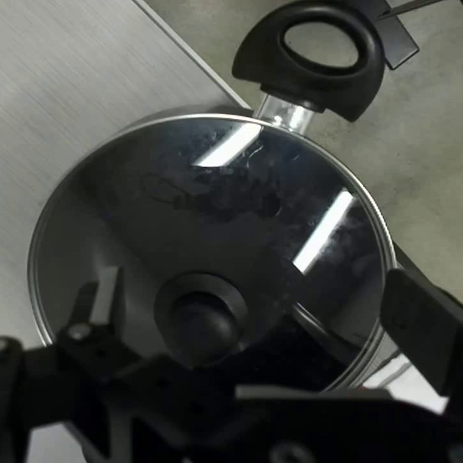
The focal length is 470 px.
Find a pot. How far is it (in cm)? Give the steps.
Position in the image: (209, 208)
Edge pixels: (69, 172), (373, 201)
Apparent span = √((373 − 69)² + (201 − 172)²) = 305 px
Real span ≈ 18.9 cm
Depth = focal length × real span / apparent span = 470 × 18.9 / 305 = 29.1 cm
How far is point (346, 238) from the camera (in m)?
0.298
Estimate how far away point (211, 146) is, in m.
0.286
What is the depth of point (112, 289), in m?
0.138
